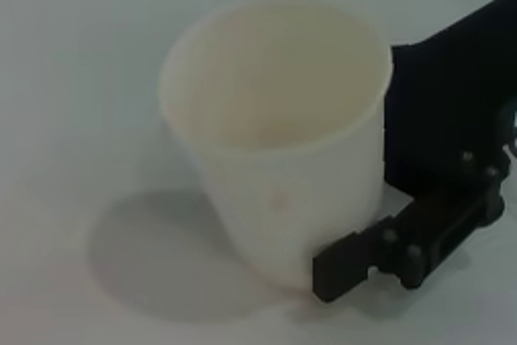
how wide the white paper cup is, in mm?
Approximately 68 mm
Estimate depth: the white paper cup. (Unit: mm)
Approximately 425 mm
